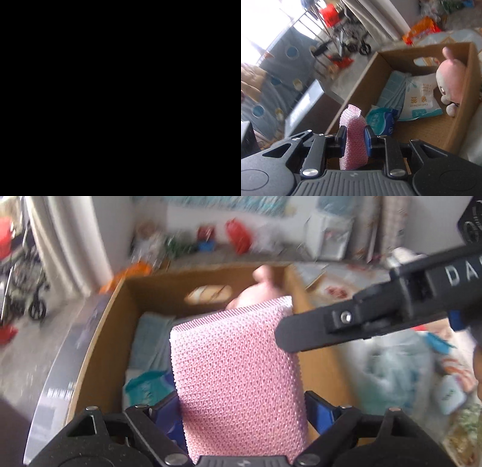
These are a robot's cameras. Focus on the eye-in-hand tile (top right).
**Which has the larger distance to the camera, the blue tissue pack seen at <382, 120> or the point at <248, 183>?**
The blue tissue pack seen at <382, 120> is more distant.

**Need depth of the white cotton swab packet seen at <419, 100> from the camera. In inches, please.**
Looks like 14.5 in.

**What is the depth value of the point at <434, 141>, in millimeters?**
Roughly 290 mm from the viewpoint.

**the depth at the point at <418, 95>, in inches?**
Around 14.7 in.

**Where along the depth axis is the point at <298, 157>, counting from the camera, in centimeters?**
That's 7.3 cm.

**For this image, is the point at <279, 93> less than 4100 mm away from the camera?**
yes

